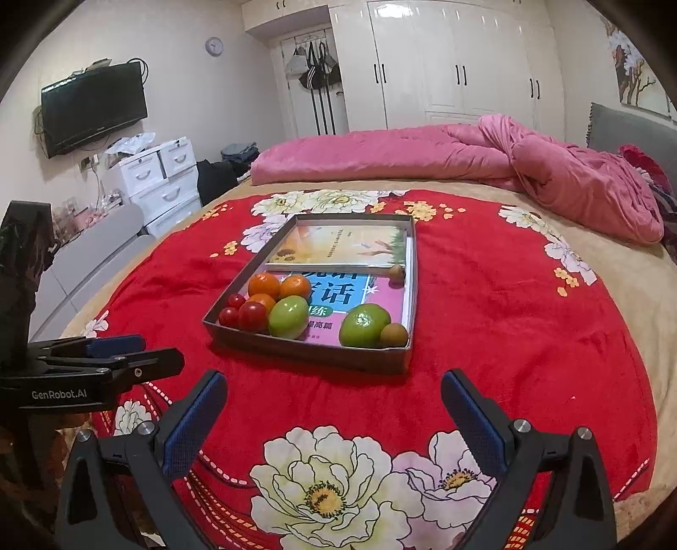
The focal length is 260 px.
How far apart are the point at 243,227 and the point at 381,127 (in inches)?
95.78

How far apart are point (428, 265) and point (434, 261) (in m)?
0.015

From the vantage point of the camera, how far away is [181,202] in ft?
4.413

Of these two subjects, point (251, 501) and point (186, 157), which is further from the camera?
point (186, 157)

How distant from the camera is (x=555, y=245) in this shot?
32.7cm

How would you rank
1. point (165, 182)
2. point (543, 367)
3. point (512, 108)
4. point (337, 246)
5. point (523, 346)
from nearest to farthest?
point (543, 367)
point (523, 346)
point (337, 246)
point (165, 182)
point (512, 108)

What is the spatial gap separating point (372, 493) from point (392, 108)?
2.848 m

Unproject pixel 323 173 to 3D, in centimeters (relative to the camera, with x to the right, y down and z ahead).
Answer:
(-3.9, -40.0, 77.7)

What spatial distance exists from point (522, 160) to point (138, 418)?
904mm

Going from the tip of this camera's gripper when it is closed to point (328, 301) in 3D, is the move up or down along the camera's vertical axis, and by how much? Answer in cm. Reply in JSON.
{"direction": "up", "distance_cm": 3.0}

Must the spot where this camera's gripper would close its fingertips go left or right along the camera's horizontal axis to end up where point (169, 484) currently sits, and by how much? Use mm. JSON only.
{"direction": "left", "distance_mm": 43}

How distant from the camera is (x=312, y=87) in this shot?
251.5cm

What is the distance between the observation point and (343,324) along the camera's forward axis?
24.3cm

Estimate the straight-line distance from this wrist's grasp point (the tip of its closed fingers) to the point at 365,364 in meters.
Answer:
0.104

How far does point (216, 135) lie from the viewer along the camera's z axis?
1904mm

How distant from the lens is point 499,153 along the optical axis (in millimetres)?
614

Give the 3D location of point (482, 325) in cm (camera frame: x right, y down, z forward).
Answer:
(16.2, 3.3, 25.1)

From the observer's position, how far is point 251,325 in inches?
9.67

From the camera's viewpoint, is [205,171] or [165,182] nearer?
[165,182]

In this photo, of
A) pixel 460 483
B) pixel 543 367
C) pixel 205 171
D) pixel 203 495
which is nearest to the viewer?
pixel 460 483

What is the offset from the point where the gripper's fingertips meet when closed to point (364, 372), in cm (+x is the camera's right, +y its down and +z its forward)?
(2.6, 3.4, 10.6)

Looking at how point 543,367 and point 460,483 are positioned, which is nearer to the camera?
point 460,483

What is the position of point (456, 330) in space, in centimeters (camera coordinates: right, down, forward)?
(12.8, 3.6, 25.2)

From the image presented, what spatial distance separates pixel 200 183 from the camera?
1446 millimetres

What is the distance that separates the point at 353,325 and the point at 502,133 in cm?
88.8

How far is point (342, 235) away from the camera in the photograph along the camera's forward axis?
17.11 inches

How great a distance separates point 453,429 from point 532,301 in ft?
0.666
